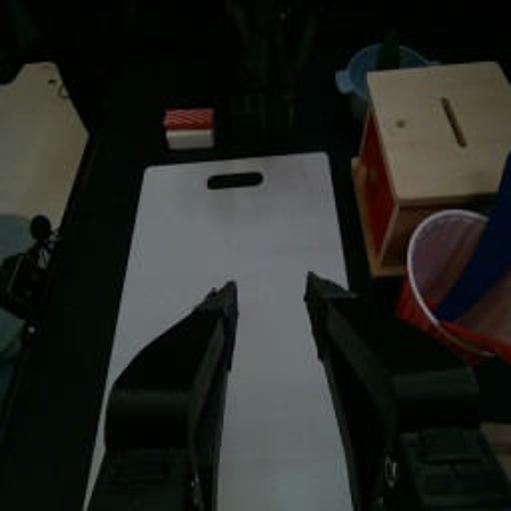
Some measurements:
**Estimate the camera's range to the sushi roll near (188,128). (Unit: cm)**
Depth: 47.5 cm.

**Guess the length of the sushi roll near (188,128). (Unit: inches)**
About 2.9 in, I think.

